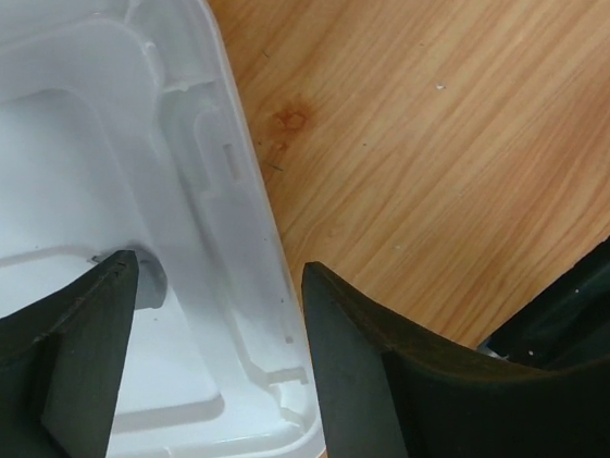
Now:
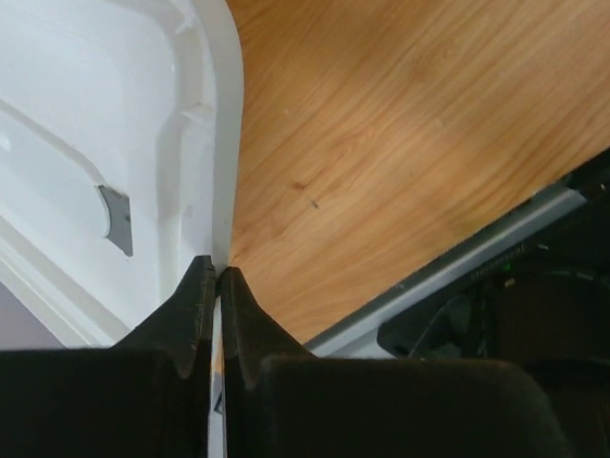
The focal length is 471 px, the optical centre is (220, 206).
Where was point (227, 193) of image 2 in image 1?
moved
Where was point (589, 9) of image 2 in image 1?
[477, 174]
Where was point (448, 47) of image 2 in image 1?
[332, 225]
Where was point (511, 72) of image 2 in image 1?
[408, 244]
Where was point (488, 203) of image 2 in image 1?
hidden
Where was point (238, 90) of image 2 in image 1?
moved
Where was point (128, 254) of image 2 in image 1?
moved
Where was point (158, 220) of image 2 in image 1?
moved
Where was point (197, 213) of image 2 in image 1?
moved
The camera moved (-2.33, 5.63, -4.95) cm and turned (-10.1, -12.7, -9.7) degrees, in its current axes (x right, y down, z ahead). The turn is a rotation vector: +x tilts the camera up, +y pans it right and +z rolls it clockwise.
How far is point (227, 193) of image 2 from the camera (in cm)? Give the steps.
Same point in image 1: it moved, so can't triangulate
Estimated depth ≈ 12.6 cm
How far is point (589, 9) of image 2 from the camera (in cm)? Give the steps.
Same point in image 1: (477, 174)
Lens distortion: too large to triangulate
Estimated depth ≈ 17.4 cm
